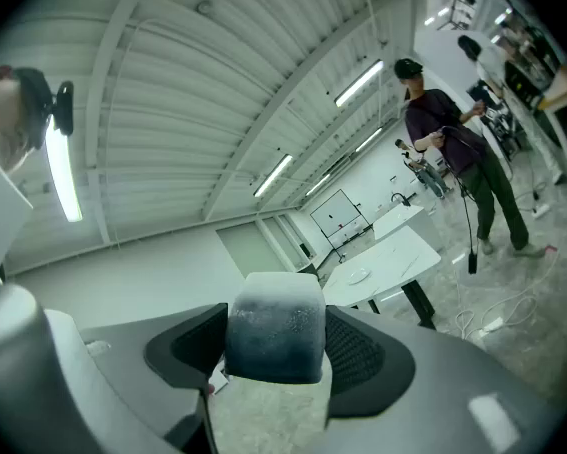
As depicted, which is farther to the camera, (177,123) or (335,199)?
(335,199)

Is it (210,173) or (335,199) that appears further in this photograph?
(335,199)

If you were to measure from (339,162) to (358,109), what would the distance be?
2270mm

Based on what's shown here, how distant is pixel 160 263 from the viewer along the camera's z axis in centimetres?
220.7

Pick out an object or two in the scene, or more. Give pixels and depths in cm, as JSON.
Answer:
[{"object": "plate", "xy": [360, 275], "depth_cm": 80.8}]

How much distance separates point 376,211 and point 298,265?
3.386m

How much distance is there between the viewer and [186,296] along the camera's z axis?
7.230ft

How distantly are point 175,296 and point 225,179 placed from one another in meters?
2.220

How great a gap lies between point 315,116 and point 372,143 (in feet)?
10.415

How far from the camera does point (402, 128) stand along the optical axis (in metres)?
3.803

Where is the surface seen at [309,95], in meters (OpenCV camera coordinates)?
(0.441, -2.206, 2.066)

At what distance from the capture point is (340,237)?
552.6 cm

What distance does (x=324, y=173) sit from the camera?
514.3 centimetres

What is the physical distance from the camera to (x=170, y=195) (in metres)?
2.113

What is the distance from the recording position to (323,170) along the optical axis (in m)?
4.979

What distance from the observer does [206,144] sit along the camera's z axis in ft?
6.019

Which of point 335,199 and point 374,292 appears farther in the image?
point 335,199

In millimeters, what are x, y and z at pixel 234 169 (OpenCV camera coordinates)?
(-803, -954, 2342)
